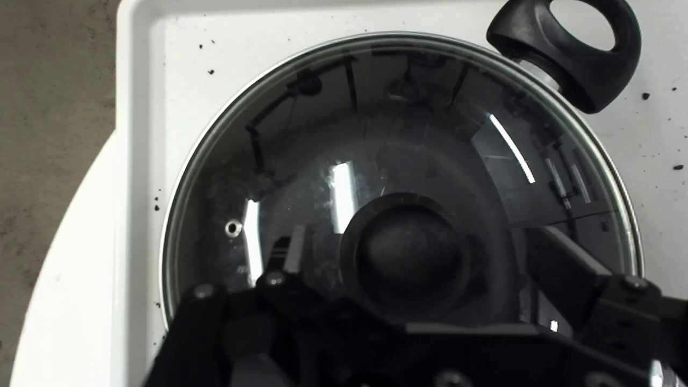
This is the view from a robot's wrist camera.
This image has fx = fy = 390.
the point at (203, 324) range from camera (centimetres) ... 9.5
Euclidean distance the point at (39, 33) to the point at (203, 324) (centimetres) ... 134.4
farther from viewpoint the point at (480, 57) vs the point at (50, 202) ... point at (50, 202)
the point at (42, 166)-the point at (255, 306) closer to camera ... point at (255, 306)
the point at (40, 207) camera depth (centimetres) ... 103.0
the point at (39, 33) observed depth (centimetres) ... 107.1
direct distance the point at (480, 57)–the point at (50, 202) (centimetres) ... 117.6
